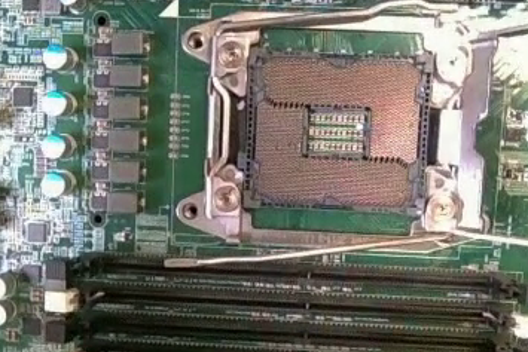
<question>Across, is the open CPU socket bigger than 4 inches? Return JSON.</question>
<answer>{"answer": false}</answer>
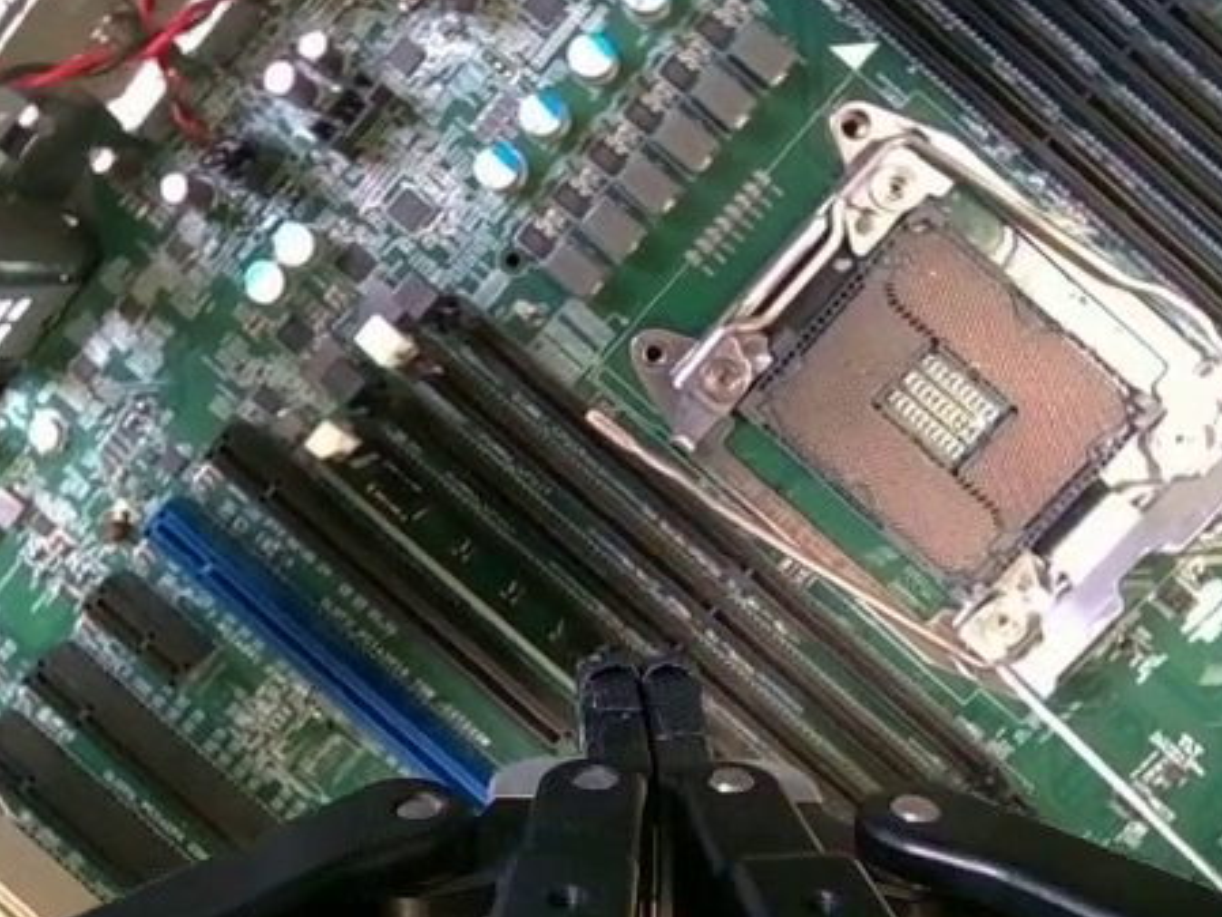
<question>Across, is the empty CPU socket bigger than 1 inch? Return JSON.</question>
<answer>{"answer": true}</answer>
